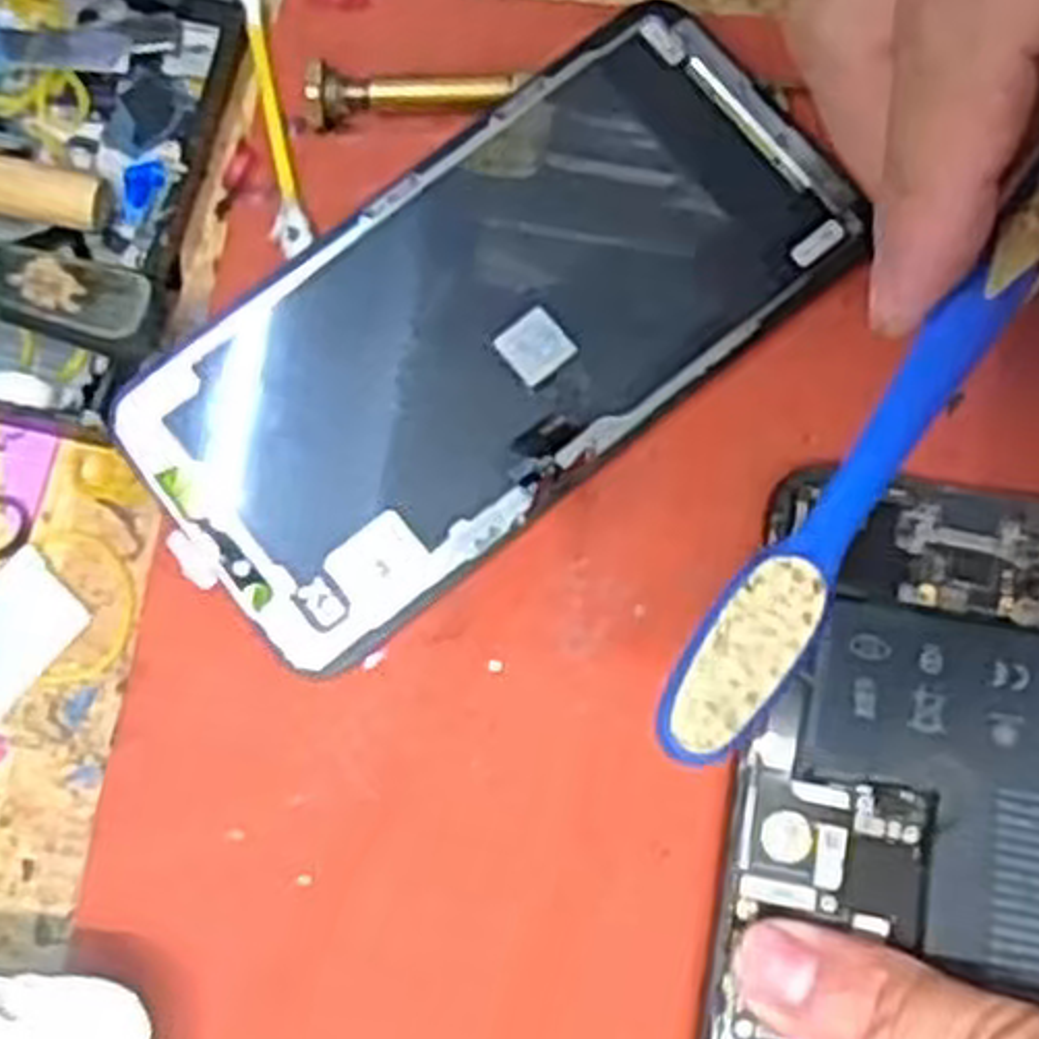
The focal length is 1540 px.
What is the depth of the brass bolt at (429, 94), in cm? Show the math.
Edge pixels: (304, 84), (514, 94)
Real size ≈ 4.2 cm
Size in the image = sqrt((514 - 304)^2 + (94 - 84)^2) = 210 px
Distance from the camera = focal length * real size / size in the image = 1540 * 4.2 / 210 = 30.8 cm
